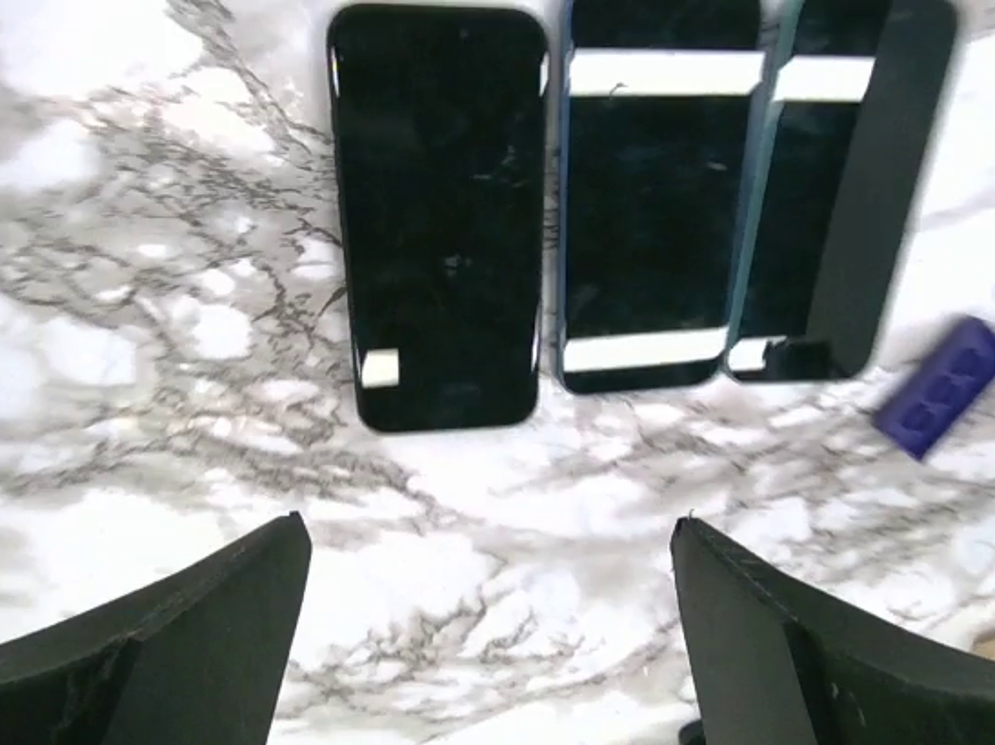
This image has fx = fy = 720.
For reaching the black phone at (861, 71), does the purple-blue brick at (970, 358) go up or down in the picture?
up
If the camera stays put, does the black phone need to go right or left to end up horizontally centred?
left
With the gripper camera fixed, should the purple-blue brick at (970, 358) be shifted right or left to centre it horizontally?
left
